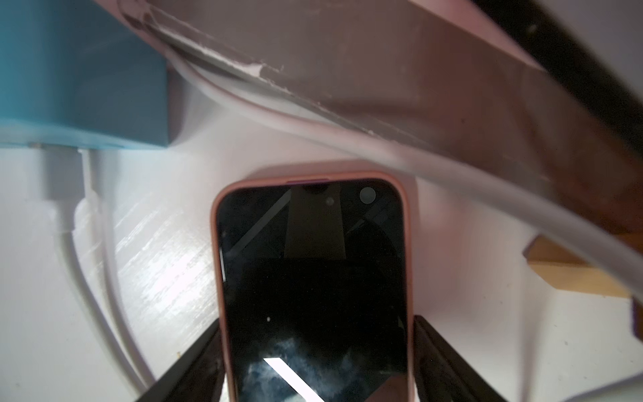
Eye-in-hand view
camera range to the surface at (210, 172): 92mm.
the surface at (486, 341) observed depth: 102mm.
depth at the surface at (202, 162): 92mm.
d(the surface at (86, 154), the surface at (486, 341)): 185mm.
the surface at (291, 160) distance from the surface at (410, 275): 64mm.
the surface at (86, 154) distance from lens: 88mm.
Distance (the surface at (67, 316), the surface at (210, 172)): 85mm.
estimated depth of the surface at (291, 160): 93mm.
